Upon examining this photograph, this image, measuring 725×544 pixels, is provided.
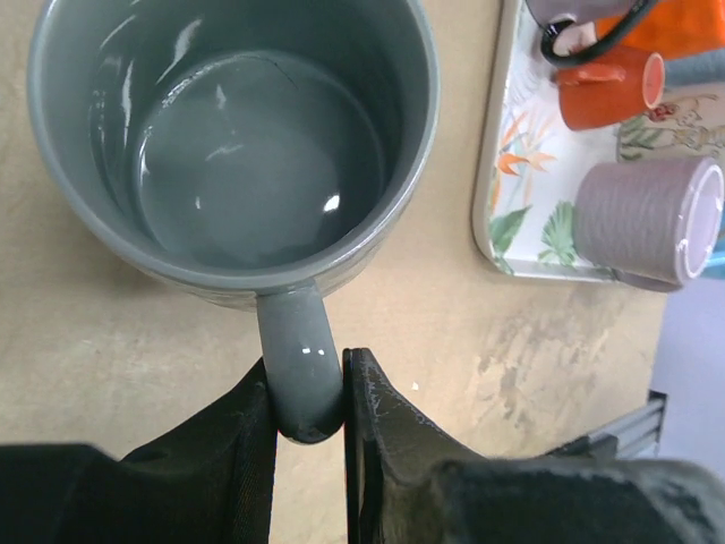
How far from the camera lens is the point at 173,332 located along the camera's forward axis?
0.200 metres

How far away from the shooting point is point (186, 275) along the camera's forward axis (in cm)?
10.0

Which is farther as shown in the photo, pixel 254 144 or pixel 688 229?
pixel 688 229

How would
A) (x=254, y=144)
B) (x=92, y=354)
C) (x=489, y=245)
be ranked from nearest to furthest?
(x=254, y=144)
(x=92, y=354)
(x=489, y=245)

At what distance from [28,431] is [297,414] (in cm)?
12.1

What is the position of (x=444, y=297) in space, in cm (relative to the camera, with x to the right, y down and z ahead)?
(5.4, 1.7, 32.6)

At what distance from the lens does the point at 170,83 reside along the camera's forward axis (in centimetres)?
13.2

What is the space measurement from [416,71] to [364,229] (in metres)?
0.042

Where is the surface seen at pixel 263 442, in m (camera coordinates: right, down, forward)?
(-0.021, 0.036, 0.102)

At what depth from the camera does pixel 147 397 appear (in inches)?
7.75

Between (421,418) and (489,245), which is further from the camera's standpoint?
(489,245)

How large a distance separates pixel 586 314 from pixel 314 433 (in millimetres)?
449

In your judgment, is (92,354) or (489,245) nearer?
(92,354)

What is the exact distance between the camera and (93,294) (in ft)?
0.580

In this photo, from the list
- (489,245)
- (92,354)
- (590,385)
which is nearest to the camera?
(92,354)

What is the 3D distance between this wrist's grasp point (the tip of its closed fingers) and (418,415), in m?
0.057

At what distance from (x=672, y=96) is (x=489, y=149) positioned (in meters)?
0.236

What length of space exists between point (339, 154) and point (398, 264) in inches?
6.20

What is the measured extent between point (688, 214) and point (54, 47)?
401 mm

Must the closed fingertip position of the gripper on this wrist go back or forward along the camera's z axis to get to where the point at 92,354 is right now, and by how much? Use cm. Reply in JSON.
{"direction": "forward", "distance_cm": 3.2}

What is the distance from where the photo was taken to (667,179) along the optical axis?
1.220ft

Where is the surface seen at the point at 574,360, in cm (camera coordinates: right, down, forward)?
(21.3, 8.9, 49.3)

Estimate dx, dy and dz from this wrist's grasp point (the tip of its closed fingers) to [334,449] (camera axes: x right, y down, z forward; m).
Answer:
(-0.004, 0.075, 0.129)

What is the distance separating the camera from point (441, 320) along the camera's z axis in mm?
327

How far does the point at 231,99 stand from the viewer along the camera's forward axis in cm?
13.5

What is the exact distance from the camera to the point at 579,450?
0.523m

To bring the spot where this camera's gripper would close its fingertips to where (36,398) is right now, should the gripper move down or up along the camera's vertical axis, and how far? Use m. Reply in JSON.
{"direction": "down", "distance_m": 0.019}
